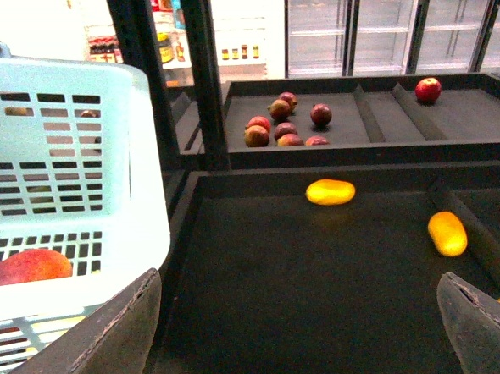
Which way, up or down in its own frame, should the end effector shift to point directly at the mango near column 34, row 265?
down

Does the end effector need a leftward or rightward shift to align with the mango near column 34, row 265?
left

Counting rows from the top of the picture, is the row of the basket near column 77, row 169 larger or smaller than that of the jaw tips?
smaller

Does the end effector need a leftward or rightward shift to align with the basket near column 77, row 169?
left

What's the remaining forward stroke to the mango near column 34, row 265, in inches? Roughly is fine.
approx. 7 in

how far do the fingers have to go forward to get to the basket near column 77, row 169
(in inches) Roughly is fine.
approx. 11 in

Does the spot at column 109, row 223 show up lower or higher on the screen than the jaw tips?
higher

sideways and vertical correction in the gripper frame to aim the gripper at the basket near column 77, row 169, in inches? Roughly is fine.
9 in left / 3 in down

